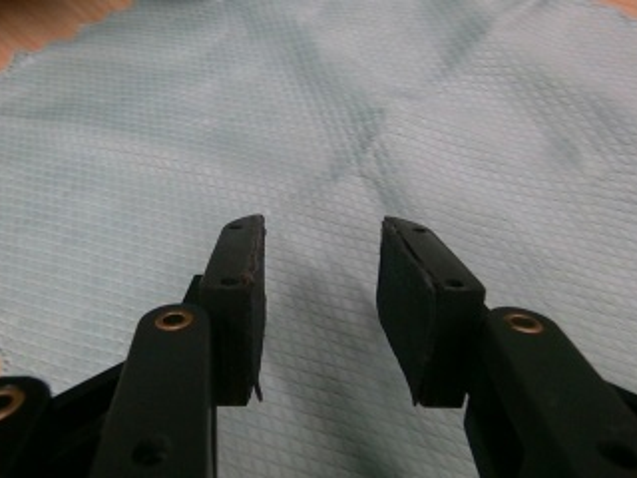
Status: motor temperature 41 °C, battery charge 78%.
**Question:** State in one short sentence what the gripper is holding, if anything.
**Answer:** The gripper isn't holding anything.

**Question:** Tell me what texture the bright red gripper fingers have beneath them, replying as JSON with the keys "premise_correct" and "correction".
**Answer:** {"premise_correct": false, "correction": "The gripper fingers are black, not bright red."}

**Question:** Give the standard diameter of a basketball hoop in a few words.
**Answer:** 18 inches (about 46 cm)

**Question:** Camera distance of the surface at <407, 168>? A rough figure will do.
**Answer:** Approx. 139 millimetres.

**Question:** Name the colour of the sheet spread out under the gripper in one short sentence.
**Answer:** The sheet is a pale blue-green.

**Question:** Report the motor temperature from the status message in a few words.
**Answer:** 41 °C

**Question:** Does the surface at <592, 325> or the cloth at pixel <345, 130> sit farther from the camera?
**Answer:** The cloth at pixel <345, 130>.

